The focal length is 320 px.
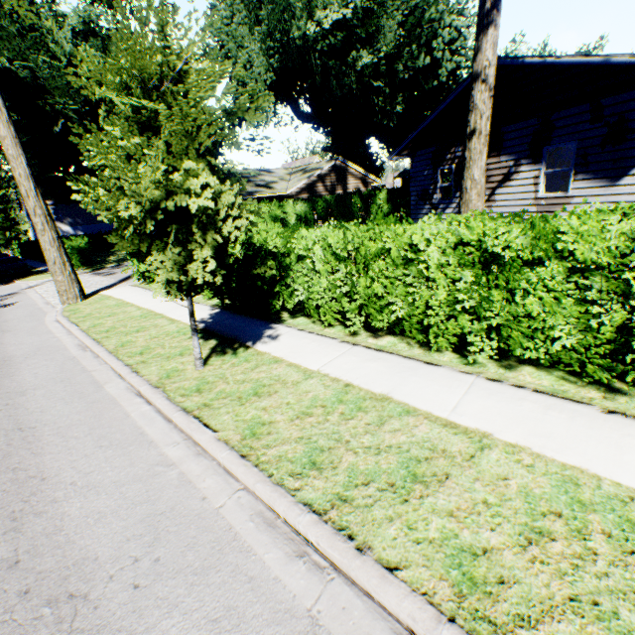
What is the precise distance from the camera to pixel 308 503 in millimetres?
3061

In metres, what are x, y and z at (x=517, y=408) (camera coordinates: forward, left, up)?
(3.96, -2.50, -1.13)

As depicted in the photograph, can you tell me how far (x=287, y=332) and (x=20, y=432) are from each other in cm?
477

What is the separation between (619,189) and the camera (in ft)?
29.7

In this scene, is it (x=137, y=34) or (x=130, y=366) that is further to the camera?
(x=130, y=366)

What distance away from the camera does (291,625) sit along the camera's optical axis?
90.0 inches

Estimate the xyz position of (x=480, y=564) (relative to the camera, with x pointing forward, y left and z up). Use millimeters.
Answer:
(2402, -1235, -1866)

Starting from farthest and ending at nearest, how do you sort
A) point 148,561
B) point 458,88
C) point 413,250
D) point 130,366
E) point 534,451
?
point 458,88 → point 130,366 → point 413,250 → point 534,451 → point 148,561

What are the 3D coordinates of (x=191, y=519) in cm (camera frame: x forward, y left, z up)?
(318, 126, -202)

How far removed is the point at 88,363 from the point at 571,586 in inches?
338

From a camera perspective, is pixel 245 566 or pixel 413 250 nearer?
pixel 245 566

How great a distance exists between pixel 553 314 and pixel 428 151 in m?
13.9

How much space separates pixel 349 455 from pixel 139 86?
4971 mm

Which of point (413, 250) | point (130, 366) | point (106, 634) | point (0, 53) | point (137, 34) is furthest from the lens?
point (0, 53)

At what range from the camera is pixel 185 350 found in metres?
6.92

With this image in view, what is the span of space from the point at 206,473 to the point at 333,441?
1.54 meters

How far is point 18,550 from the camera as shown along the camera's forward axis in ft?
10.1

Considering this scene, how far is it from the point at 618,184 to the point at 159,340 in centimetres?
1321

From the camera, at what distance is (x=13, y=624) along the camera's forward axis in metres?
2.49

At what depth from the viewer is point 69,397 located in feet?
19.1

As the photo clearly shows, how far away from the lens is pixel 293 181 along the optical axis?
963 inches

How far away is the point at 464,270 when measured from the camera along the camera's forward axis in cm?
489

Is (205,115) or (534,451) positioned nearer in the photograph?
(534,451)
